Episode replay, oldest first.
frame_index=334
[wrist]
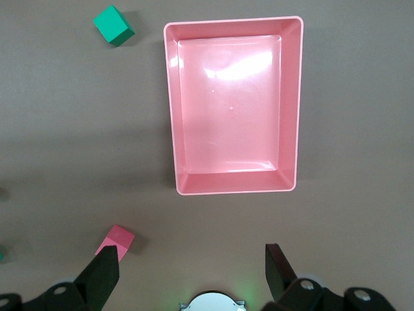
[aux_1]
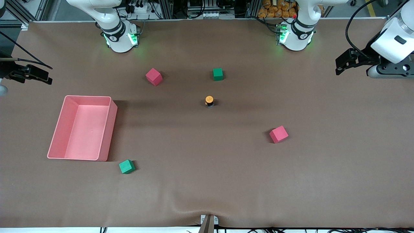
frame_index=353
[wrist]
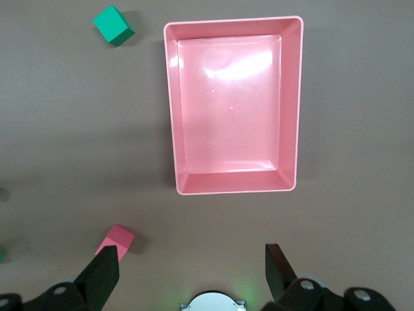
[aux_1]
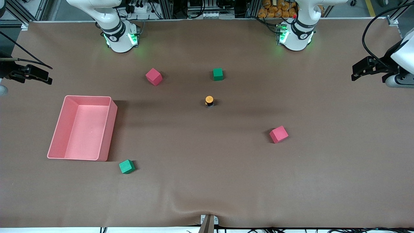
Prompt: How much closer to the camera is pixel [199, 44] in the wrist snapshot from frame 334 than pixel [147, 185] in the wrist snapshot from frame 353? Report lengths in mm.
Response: 89 mm

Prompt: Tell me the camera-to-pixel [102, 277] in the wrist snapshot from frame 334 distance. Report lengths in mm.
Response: 126 mm

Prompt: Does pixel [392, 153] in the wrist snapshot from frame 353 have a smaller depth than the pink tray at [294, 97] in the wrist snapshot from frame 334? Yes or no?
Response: No

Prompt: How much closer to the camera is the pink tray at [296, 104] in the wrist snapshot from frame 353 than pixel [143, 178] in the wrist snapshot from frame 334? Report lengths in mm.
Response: 137 mm

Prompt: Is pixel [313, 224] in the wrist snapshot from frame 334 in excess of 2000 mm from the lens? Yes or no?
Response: No

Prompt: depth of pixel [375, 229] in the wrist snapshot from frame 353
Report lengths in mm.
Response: 637 mm

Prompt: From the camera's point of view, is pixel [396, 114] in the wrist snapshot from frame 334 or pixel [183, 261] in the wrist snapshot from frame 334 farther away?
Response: Pixel [183, 261] in the wrist snapshot from frame 334

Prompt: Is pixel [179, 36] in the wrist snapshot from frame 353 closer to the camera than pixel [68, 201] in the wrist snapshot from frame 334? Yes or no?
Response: Yes

